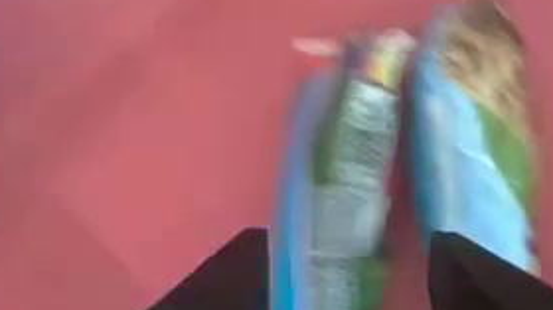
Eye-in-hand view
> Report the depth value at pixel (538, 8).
I'd say 16.2 centimetres.
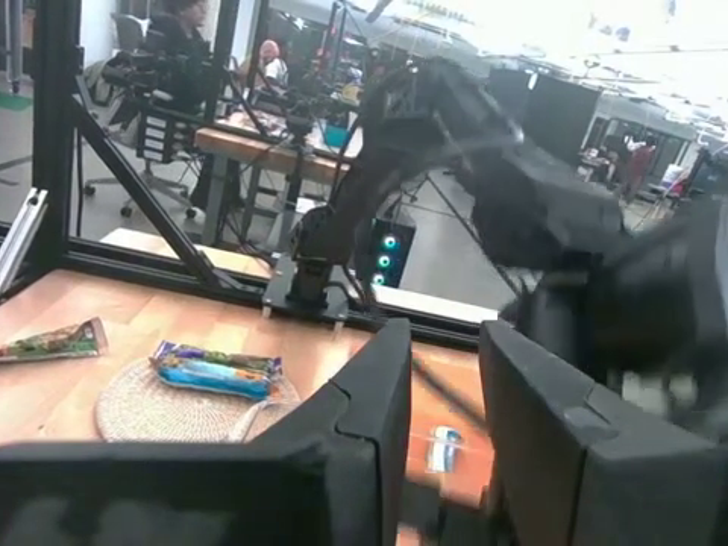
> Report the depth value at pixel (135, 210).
I'd say 79.7 centimetres.
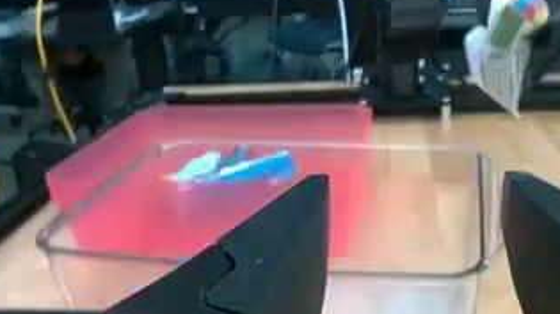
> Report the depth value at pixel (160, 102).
I'd say 84.7 centimetres.
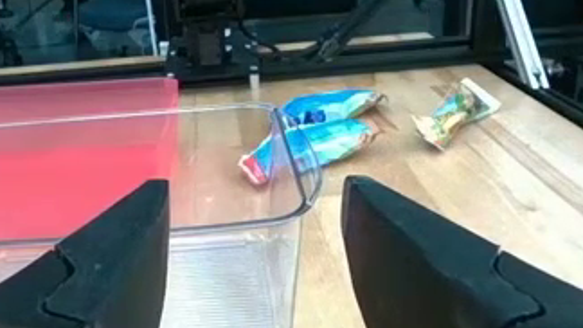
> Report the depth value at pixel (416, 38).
I'd say 86.7 centimetres.
